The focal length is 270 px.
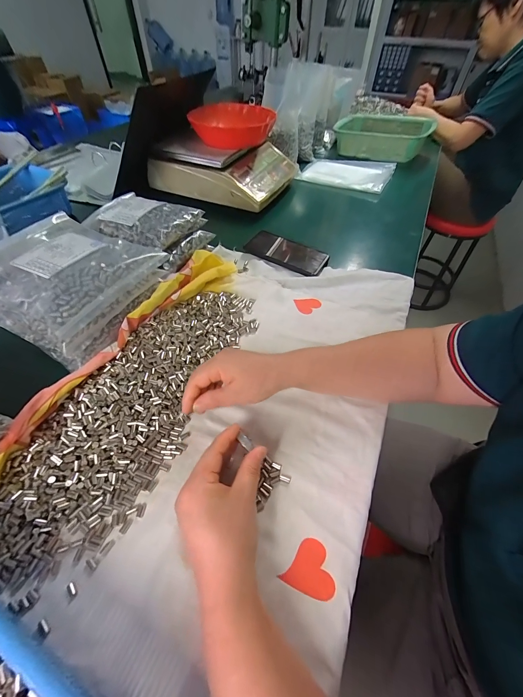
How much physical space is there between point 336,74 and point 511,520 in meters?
1.209

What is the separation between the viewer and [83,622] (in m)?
0.226

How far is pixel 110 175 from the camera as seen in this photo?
0.768 metres

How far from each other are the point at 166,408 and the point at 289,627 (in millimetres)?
240

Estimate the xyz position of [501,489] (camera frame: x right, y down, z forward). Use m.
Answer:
(0.202, 0.119, 0.229)

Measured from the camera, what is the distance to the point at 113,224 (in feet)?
1.468

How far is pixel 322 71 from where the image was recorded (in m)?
0.812

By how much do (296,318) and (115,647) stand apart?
1.351 ft

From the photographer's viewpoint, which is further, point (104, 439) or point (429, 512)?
point (429, 512)

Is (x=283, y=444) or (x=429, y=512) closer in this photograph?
(x=283, y=444)

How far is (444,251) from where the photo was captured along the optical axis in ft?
5.320

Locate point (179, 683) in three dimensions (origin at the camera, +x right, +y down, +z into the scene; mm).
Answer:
(-62, 253, 206)

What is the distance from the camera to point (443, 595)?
34.1 centimetres

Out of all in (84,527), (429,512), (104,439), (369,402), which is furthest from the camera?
(429,512)

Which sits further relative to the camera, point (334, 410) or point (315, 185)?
point (315, 185)

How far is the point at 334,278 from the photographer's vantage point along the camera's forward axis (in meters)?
0.501

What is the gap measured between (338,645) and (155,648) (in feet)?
0.480

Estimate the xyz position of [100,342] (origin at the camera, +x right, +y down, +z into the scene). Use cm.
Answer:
(-22.2, -0.8, 37.6)

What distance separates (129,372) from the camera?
353mm

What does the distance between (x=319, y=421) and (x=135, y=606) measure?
0.801 feet

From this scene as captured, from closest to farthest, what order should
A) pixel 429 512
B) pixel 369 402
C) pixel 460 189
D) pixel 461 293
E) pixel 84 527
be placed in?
pixel 84 527
pixel 369 402
pixel 429 512
pixel 460 189
pixel 461 293

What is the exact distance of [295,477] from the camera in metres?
0.297

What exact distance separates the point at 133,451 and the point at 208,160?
623 mm
